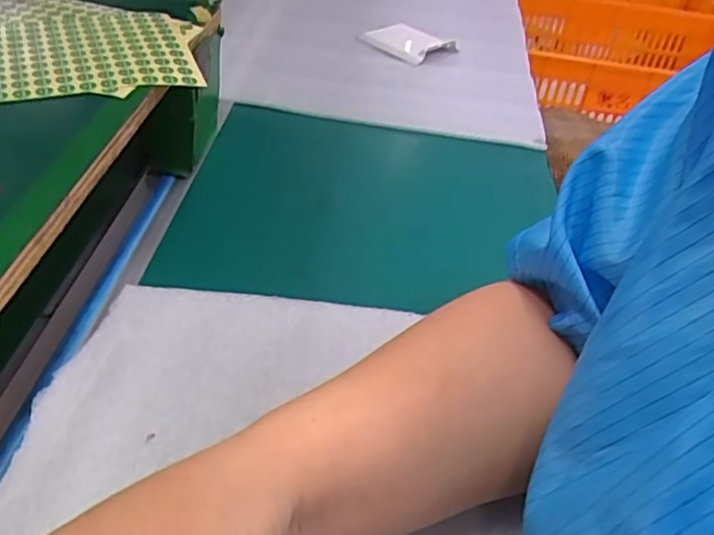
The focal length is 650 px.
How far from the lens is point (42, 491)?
29.5 cm

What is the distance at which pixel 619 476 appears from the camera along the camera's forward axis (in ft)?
0.72

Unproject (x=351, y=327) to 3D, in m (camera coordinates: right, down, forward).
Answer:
(-0.004, 0.037, 0.392)

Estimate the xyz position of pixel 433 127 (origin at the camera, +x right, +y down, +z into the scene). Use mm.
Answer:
(73, -133, 614)

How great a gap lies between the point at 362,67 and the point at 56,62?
38.2 cm

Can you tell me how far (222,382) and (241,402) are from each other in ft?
0.05

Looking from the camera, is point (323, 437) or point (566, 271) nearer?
point (323, 437)

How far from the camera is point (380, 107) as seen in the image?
633mm

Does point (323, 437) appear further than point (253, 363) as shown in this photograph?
No

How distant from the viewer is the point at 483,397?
26.6 centimetres

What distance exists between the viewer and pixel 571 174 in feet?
0.96

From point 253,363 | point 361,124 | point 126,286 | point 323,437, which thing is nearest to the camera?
point 323,437

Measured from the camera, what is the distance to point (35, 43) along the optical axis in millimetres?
427

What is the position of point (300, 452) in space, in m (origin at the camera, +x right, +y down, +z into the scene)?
(-0.019, 0.062, 0.216)

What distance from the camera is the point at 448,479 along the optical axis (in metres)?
0.26

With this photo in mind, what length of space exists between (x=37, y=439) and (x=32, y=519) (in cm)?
4.2

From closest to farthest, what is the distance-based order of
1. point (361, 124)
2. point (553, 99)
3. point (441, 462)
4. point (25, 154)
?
point (441, 462) → point (25, 154) → point (361, 124) → point (553, 99)

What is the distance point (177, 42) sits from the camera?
1.453 feet

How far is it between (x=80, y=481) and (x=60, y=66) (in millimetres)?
252

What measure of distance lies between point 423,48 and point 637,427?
0.60 m

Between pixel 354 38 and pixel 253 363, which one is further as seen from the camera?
pixel 354 38

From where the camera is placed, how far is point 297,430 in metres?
0.23

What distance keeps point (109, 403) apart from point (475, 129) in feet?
1.38
